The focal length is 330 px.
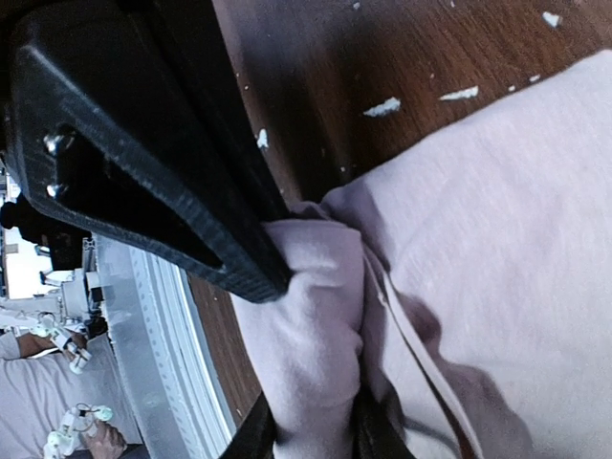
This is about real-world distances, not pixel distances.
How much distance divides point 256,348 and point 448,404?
52 millimetres

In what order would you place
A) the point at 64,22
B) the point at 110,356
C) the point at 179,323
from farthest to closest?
the point at 110,356
the point at 179,323
the point at 64,22

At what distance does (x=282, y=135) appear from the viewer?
114 mm

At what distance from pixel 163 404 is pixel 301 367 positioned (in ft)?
1.046

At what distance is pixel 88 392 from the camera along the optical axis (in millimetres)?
732

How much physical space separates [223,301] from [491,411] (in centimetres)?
13.2

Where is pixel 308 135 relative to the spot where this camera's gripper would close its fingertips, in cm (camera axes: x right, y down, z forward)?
(-0.2, -8.5, 1.2)

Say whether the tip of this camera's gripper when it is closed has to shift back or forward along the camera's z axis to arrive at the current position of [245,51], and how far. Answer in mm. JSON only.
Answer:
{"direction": "forward", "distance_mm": 37}

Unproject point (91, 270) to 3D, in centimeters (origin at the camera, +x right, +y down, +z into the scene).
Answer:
(-52.1, 10.2, 65.0)

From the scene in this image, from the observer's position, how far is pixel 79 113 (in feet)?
0.141

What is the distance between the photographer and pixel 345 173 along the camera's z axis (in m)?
0.094

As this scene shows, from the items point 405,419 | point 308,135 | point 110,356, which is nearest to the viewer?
point 405,419

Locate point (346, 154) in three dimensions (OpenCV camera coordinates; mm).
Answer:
(11, -21, 93)

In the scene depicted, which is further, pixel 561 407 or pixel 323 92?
pixel 323 92

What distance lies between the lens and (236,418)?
0.168 metres

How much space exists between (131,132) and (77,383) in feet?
3.541

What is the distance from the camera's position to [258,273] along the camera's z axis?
2.85 inches

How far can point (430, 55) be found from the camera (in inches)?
2.76

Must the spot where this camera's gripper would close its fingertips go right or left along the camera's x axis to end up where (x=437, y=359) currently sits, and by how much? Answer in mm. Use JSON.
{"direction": "right", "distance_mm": 30}

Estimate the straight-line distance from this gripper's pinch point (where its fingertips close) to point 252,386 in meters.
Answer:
0.067

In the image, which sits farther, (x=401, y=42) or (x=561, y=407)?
(x=401, y=42)

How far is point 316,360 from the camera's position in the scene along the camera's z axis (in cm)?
7.4

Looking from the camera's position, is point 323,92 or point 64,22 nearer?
point 64,22

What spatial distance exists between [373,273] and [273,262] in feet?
0.089

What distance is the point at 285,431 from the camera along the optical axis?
74 millimetres

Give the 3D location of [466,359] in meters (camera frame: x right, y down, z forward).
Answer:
(0.037, 0.031, 0.067)

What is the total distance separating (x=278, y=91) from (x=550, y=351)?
0.117m
